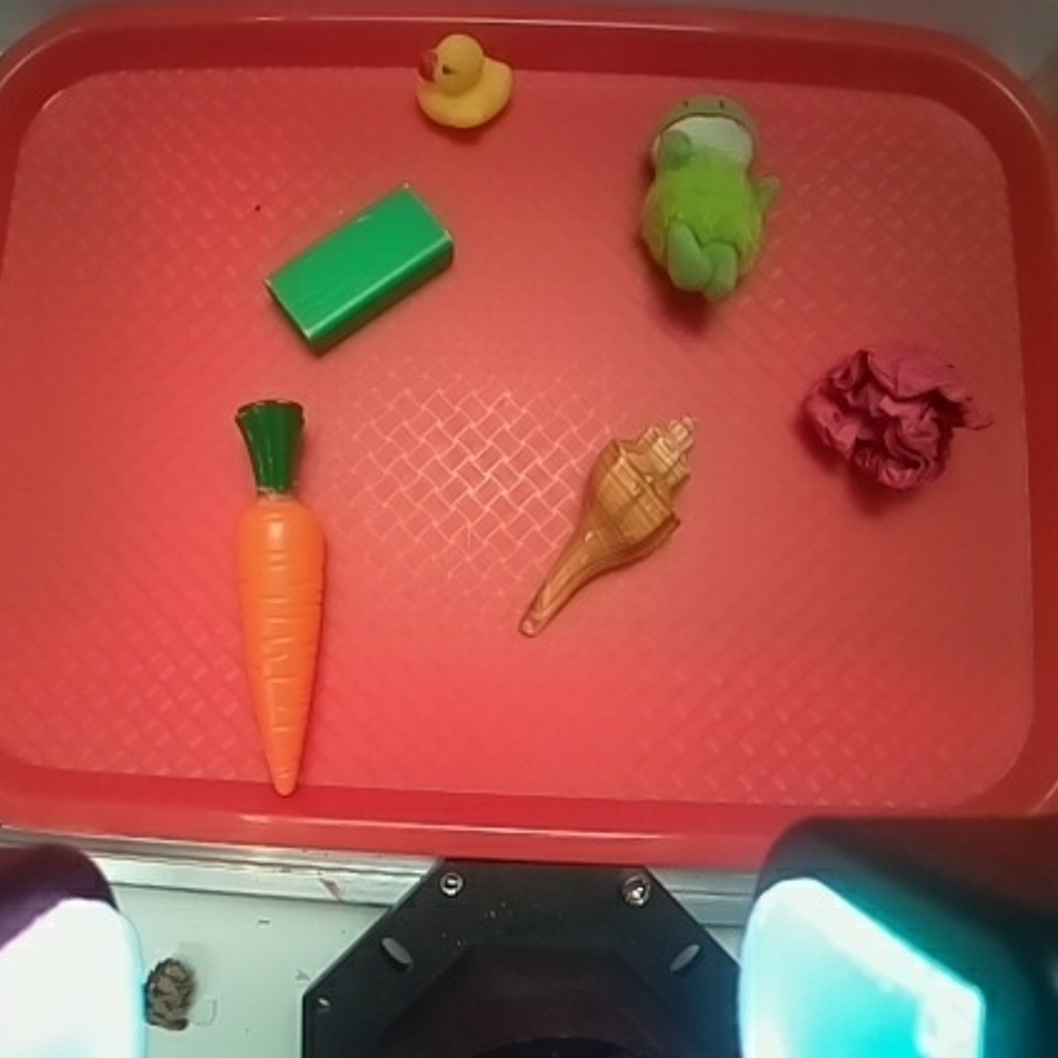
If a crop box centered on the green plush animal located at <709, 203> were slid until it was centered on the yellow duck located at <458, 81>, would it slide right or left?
left
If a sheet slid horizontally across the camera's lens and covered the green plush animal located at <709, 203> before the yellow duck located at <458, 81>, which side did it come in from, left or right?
right
